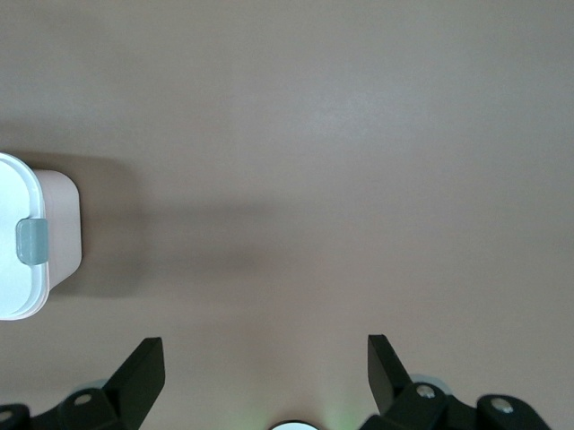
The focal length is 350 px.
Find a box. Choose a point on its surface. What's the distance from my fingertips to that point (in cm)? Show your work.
Where the fingertips would meet: at (266, 342), depth ≈ 16.4 cm
Box: at (36, 243), depth ≈ 47.6 cm
Forward = object depth − fingertip depth = 47.6 − 16.4 = 31.2 cm
Right of the fingertips ≈ -34.0 cm
Down from the fingertips ≈ -2.3 cm
Distance = √(forward² + right² + down²) = √(31.2² + (-34.0)² + (-2.3)²) = 46.2 cm
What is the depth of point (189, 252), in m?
0.644
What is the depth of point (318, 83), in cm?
58.7
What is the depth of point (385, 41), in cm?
57.3
